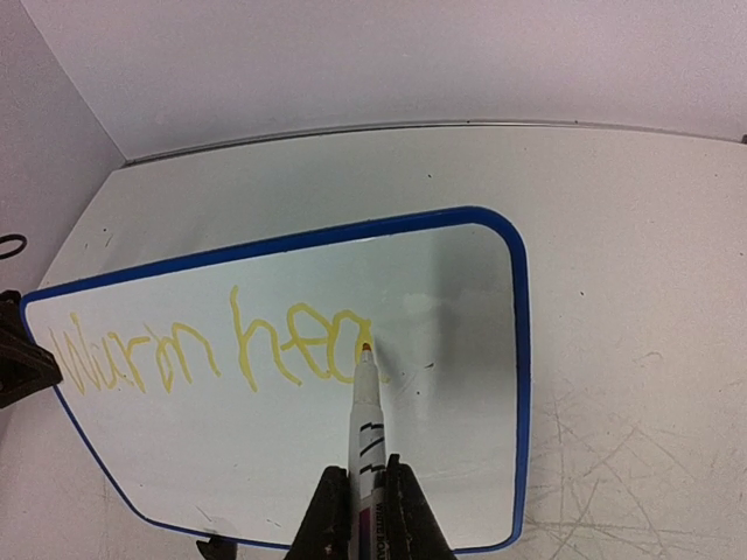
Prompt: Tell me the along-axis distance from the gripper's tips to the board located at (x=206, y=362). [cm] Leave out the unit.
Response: 8.6

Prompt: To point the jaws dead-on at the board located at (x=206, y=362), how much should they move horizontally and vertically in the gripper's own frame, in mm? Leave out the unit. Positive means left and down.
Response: [81, 31]

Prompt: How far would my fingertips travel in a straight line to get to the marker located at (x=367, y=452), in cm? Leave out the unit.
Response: 0.9

